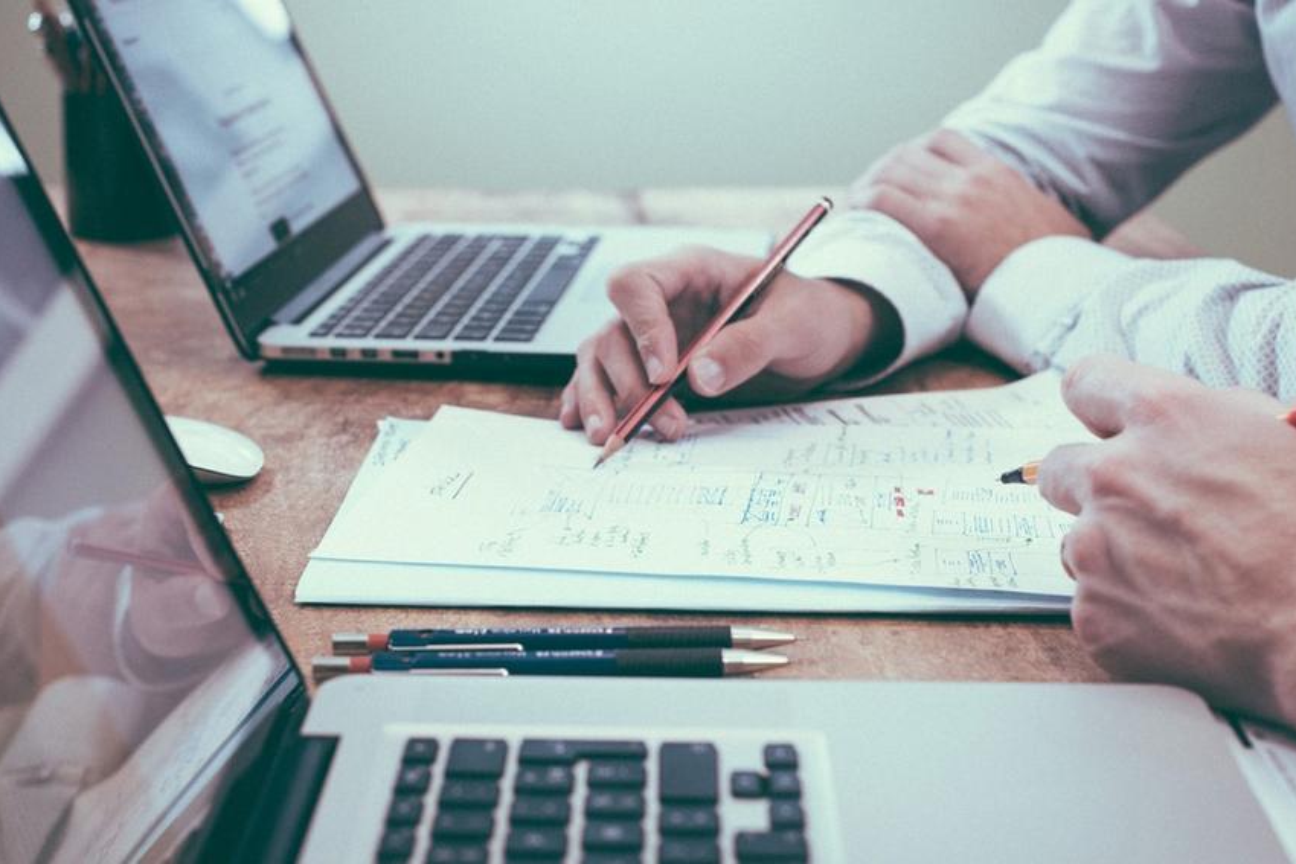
(1) Give me the range from the camera to the shirt cuff at (888, 279).
Solution: 0.630 meters
(2) What's the camera's distance to the handwritten note on paper at (738, 497)?
Solution: 0.501 meters
(3) Can you tell me whether the pen on desk at (557, 662) or the pen holder cup is closer to the camera?
Solution: the pen on desk
